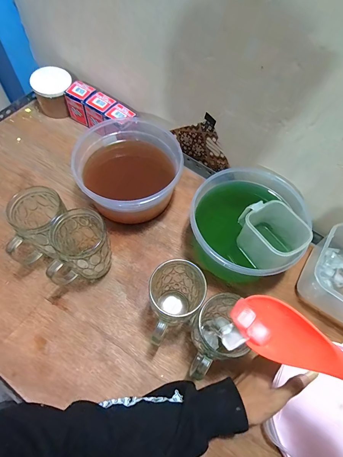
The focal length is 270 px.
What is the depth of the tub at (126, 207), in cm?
52.1
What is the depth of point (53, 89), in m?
0.580
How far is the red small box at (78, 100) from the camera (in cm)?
60.8
